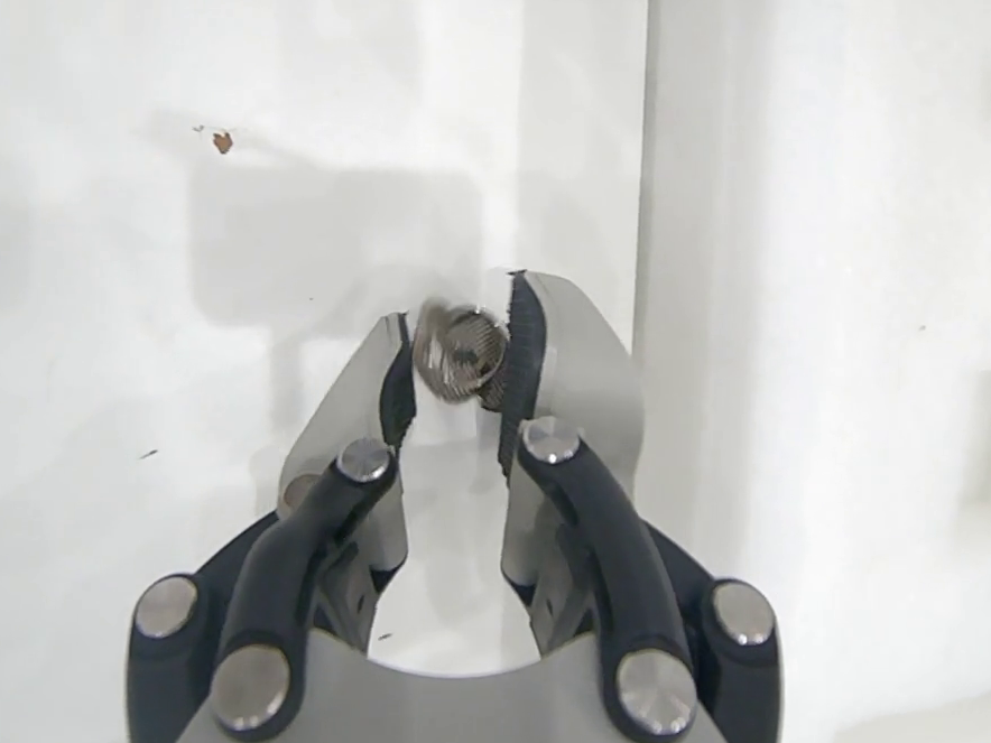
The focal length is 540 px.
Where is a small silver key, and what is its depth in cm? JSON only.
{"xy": [457, 354], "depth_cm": 13.6}
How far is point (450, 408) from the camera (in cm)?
14.0
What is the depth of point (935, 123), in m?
0.115
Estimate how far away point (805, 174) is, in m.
0.106
